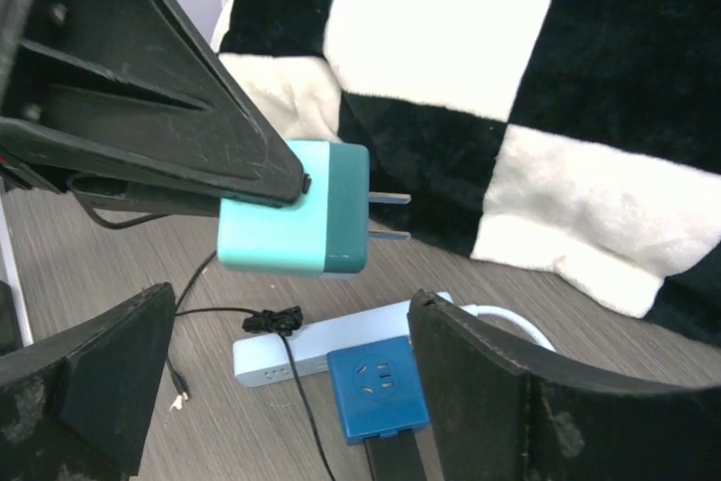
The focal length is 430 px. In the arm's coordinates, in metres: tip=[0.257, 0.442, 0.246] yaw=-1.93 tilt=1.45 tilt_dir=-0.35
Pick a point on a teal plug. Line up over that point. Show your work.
Teal plug: at (301, 239)
Where the gripper would land: (289, 298)
Error right in the image ≈ 0.007 m
Error up in the image ≈ 0.005 m
Image right, in the arm's axes = (cos(yaw), sin(yaw)) = (cos(-1.93), sin(-1.93)) = (-0.352, -0.936)
Image up, in the arm's axes = (-sin(yaw), cos(yaw)) = (0.936, -0.352)
Move = error right × image right + error up × image up = 0.007 × (-0.352, -0.936) + 0.005 × (0.936, -0.352) = (0.002, -0.008) m
New position = tip + move = (0.257, 0.442) + (0.002, -0.008) = (0.259, 0.434) m
Distance to move = √(0.002² + (-0.008)²) = 0.008 m
Lined up before moving (within 0.02 m)? 0.008 < 0.02, so yes
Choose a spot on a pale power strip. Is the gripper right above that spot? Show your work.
Pale power strip: at (376, 325)
Where the gripper would land: (289, 298)
Error right in the image ≈ 0.045 m
Error up in the image ≈ 0.057 m (measured parallel to the ground, though from here the point appears below the landing spot)
Image right, in the arm's axes = (cos(yaw), sin(yaw)) = (cos(-1.93), sin(-1.93)) = (-0.352, -0.936)
Image up, in the arm's axes = (-sin(yaw), cos(yaw)) = (0.936, -0.352)
Move = error right × image right + error up × image up = 0.045 × (-0.352, -0.936) + 0.057 × (0.936, -0.352) = (0.038, -0.062) m
New position = tip + move = (0.257, 0.442) + (0.038, -0.062) = (0.295, 0.380) m
Distance to move = √(0.038² + (-0.062)²) = 0.073 m
Lined up (within 0.02 m)? 0.073 ≥ 0.02, so no
